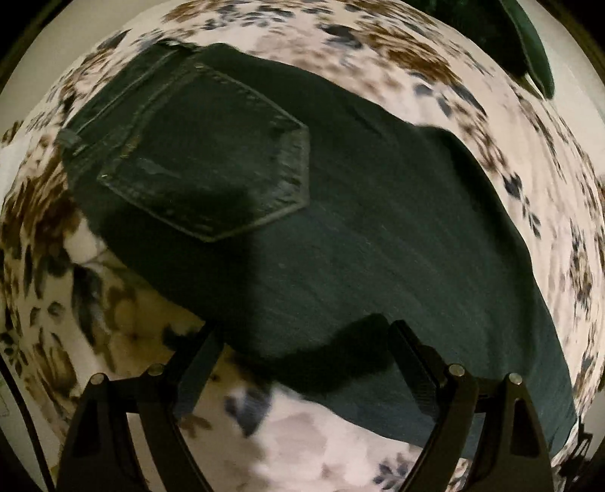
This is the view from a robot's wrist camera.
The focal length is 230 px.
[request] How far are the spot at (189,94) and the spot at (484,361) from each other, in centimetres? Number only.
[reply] 26.7
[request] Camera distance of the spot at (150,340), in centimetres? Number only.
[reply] 10.4
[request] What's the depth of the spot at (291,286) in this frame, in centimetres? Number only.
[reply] 10.9
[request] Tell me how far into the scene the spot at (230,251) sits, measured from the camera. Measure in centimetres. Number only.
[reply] 10.5
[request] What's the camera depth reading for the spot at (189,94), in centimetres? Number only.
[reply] 10.5
